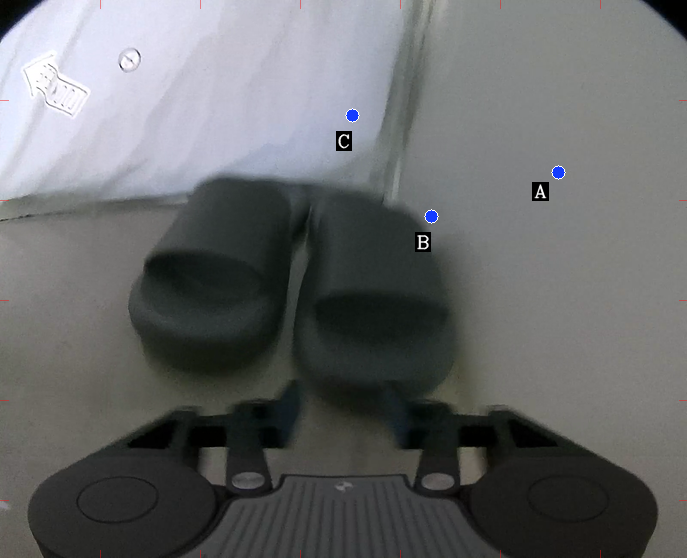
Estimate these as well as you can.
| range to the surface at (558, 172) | 147 mm. |
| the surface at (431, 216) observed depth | 297 mm. |
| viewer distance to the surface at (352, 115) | 303 mm. |
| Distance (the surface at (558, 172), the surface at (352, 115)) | 236 mm. |
